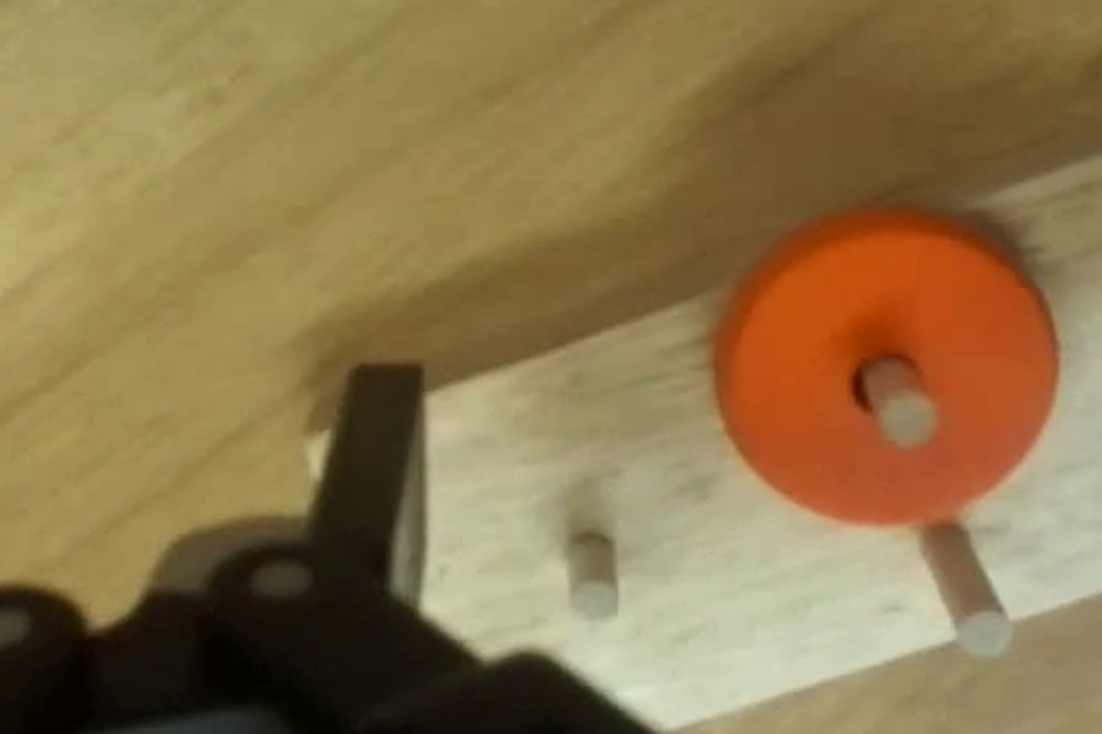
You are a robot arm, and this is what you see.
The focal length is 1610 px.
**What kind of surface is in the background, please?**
A wood-grain surface

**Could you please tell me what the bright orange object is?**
A round disk with a central hole

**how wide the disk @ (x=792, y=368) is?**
3.9 cm.

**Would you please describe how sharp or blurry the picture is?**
The picture is rather soft and blurry, with little fine detail.

